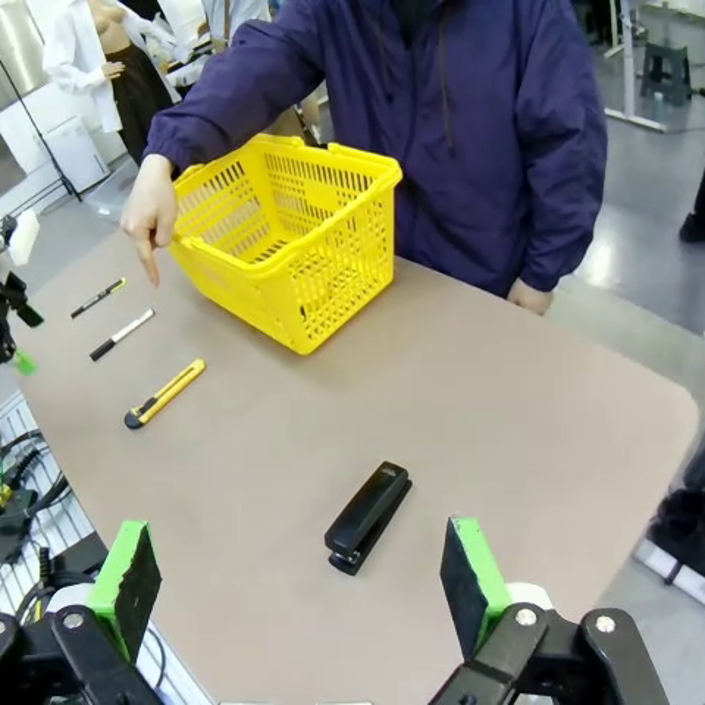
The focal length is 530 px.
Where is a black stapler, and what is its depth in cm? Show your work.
Location: (369, 513)
Opposite edges: (334, 564), (397, 465)
Span in the image = √((397 − 334)² + (564 − 465)²) = 117 px
Actual span ≈ 12.0 cm
Depth = focal length × actual span / span in the image = 530 × 12.0 / 117 = 54.4 cm
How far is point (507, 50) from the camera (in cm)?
52.7
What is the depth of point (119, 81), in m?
2.028
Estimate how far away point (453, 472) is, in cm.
54.8
